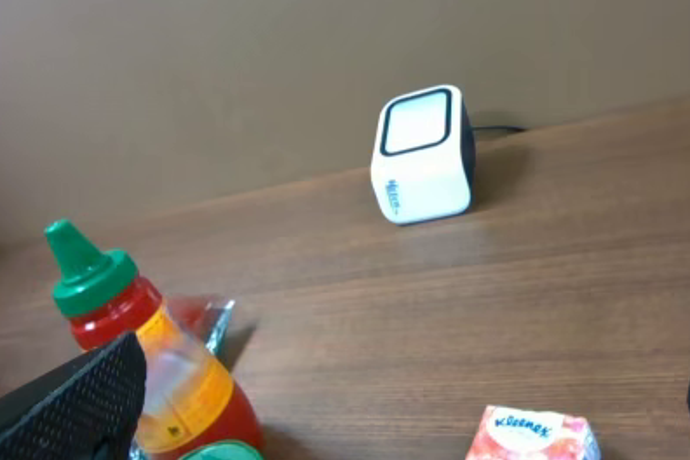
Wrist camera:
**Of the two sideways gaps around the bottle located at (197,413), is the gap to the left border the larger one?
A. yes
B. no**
B. no

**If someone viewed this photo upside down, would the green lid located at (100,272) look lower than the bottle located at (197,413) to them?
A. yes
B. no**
A. yes

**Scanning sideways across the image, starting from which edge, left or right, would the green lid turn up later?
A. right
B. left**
A. right

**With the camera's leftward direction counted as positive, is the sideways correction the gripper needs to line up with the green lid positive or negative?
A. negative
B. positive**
B. positive

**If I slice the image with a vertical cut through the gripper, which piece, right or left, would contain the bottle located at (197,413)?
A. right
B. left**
B. left

